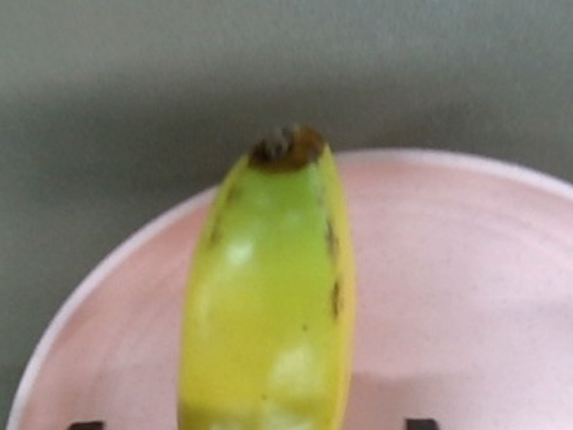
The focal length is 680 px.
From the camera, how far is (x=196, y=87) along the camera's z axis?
0.172 m

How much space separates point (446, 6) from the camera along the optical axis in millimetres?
163

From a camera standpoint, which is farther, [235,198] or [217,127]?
[217,127]

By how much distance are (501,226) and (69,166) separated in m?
0.110

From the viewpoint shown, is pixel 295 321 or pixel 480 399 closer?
pixel 295 321

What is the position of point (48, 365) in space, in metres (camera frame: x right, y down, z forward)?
(-0.060, 0.038, 0.174)

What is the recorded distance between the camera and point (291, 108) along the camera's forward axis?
17.2 cm

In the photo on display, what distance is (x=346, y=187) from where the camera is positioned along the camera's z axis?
160 mm

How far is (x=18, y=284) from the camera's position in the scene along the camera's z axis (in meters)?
0.189

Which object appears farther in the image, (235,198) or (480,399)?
(480,399)

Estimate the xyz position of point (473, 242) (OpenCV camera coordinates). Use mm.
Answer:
(45, 7, 164)

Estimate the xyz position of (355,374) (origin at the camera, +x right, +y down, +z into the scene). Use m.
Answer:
(0.018, 0.042, 0.180)

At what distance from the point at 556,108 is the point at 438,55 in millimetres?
32

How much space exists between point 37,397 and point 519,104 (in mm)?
142

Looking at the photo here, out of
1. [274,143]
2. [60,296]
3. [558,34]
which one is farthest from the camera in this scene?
[60,296]

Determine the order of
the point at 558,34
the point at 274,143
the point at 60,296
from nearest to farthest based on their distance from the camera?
the point at 274,143 < the point at 558,34 < the point at 60,296

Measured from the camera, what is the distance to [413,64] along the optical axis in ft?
0.548

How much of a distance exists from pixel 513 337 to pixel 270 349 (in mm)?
73

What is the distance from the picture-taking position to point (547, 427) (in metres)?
0.180

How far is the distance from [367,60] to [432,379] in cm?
8.4

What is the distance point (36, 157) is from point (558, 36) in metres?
0.136

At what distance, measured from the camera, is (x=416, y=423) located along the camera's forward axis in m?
0.150

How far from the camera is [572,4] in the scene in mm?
161
